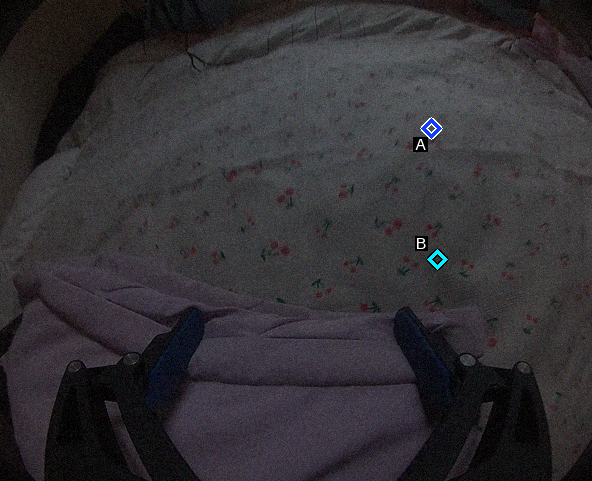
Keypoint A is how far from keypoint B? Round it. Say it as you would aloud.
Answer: five inches
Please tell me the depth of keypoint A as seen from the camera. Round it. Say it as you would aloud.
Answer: seven inches
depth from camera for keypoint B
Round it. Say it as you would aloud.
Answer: five inches
